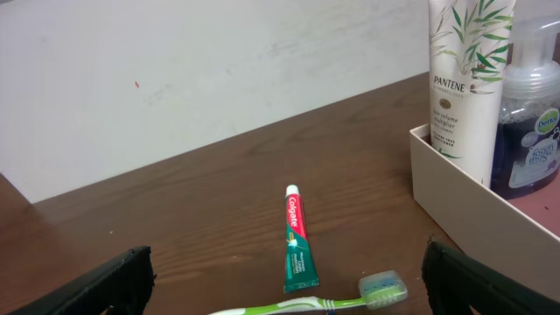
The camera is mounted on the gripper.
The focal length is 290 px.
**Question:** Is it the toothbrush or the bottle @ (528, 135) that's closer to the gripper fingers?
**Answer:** The toothbrush

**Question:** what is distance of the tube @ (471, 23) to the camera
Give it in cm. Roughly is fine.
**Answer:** Around 19 cm

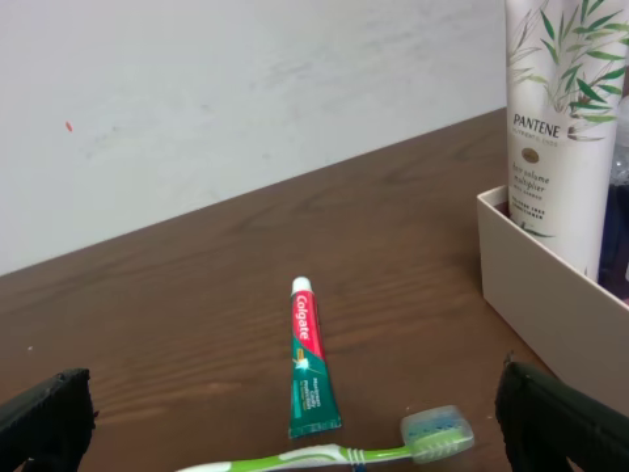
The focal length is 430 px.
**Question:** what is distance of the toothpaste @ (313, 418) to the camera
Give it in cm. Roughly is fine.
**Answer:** Around 27 cm

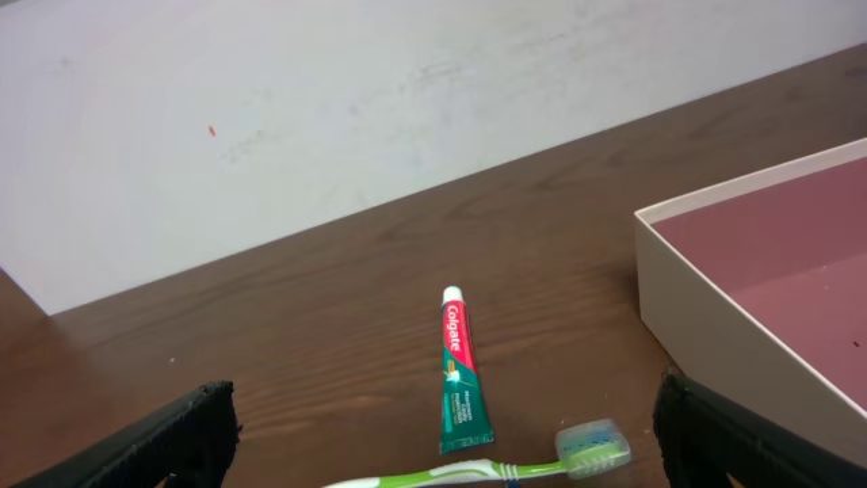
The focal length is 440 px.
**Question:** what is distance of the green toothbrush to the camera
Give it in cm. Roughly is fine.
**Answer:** Around 24 cm

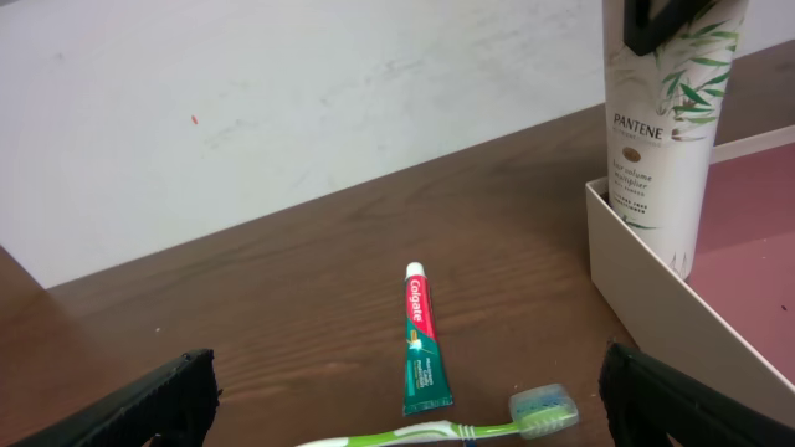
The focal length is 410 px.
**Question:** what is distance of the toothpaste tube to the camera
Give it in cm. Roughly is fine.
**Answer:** Around 27 cm

